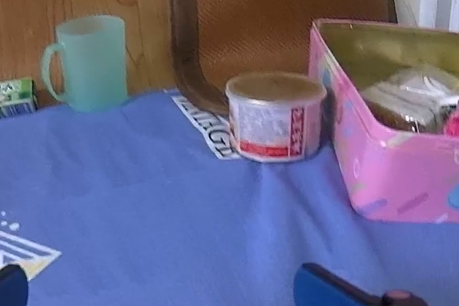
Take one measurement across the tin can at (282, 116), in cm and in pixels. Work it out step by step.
True size ~ 7.4 cm
Endpoints: (229, 118), (320, 115)
Size in the image = sqrt((320 - 229)**2 + (118 - 115)**2) = 91 px
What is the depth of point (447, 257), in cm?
22.8
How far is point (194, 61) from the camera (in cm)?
54.1
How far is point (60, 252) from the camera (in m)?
0.265
